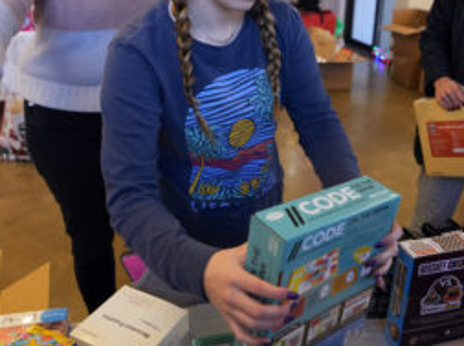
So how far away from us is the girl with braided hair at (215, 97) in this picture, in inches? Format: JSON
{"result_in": 46.9}
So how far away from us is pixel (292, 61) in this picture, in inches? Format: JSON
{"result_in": 51.2}
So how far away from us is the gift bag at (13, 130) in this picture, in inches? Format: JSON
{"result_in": 131.1}
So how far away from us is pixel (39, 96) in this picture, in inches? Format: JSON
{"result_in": 59.6}
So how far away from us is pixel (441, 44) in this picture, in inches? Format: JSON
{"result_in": 72.0}
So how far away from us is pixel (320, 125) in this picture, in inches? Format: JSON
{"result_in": 52.1}
